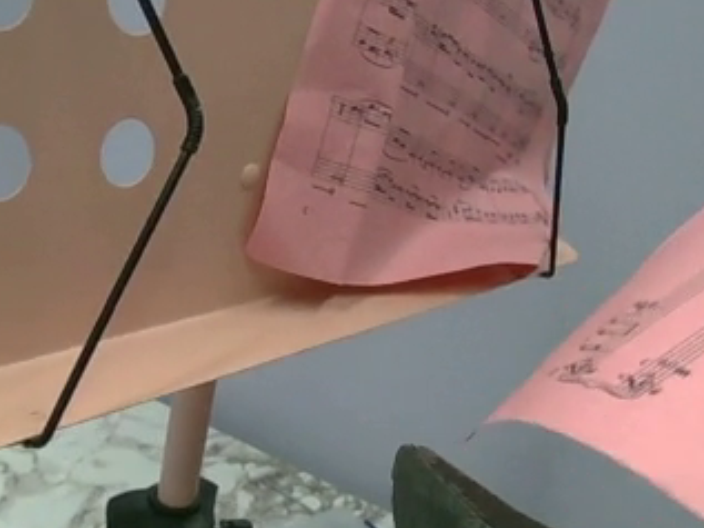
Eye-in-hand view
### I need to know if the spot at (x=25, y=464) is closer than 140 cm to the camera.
Yes.

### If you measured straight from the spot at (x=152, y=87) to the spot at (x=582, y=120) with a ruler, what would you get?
About 58.4 cm.

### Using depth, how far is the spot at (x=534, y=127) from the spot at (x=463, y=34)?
About 9.3 cm.

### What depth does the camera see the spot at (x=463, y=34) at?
About 36.9 cm.

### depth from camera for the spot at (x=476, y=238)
About 39.2 cm.

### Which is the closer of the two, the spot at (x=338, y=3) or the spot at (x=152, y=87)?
The spot at (x=152, y=87).

